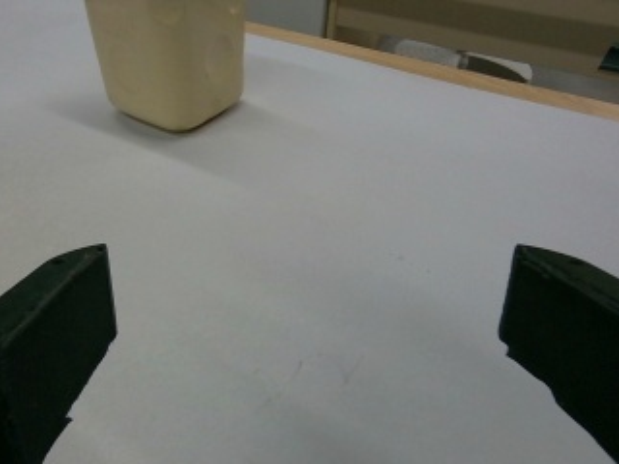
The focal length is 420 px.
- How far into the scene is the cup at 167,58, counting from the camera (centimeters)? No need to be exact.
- roughly 24 centimeters
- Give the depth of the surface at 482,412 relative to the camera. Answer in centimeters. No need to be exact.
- roughly 16 centimeters
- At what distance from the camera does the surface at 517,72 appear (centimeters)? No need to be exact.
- roughly 180 centimeters
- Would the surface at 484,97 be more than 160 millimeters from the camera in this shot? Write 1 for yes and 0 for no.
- 1
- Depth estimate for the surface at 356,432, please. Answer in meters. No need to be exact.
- roughly 0.15 meters
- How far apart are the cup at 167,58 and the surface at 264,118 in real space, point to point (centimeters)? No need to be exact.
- roughly 9 centimeters
